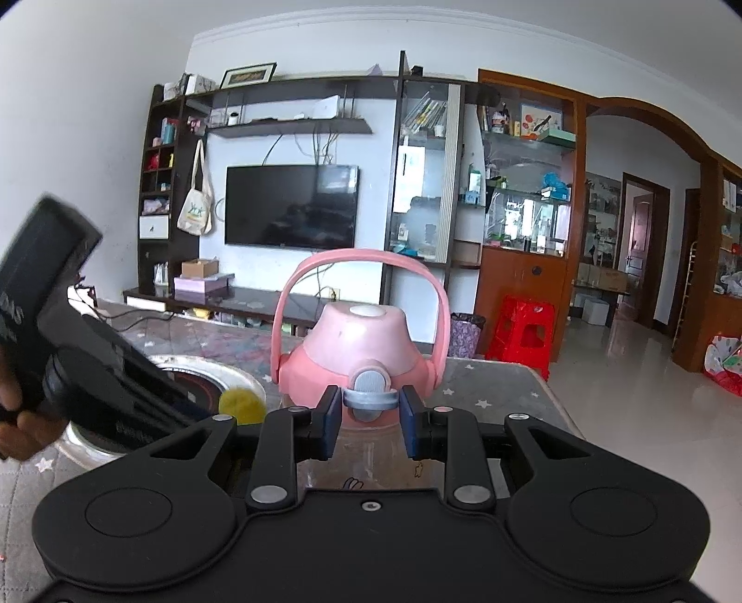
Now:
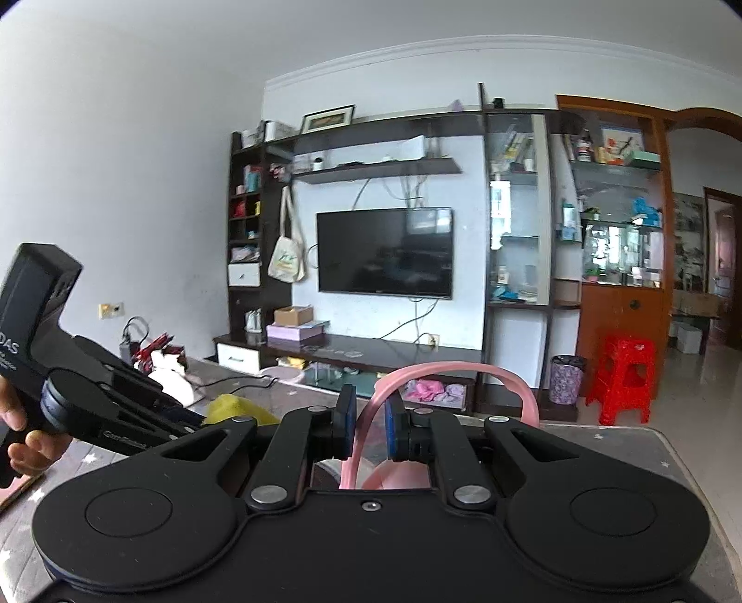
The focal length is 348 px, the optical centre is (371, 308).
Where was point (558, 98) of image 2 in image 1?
[480, 72]
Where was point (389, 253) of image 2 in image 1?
[298, 211]
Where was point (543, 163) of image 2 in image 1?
[453, 130]
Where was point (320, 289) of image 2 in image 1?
[226, 241]
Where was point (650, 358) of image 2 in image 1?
[550, 321]
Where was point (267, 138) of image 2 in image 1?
[187, 91]
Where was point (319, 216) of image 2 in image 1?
[229, 169]
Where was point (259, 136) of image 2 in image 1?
[180, 89]
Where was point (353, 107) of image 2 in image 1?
[274, 65]
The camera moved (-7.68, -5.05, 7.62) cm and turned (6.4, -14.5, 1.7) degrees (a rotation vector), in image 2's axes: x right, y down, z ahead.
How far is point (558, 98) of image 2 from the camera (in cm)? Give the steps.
Match in image 1: (480, 72)
Lens distortion: too large to triangulate
Depth by eye ≈ 190.5 cm
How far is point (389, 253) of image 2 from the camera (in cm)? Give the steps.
Match in image 1: (298, 211)
Lens distortion: small
Corrected for the turn = (298, 211) rotated by (-6.4, 14.5, -1.7) degrees = (386, 254)
Shift in x = 386 − 389 = -3 px, too small to triangulate
Depth by eye ≈ 254.2 cm
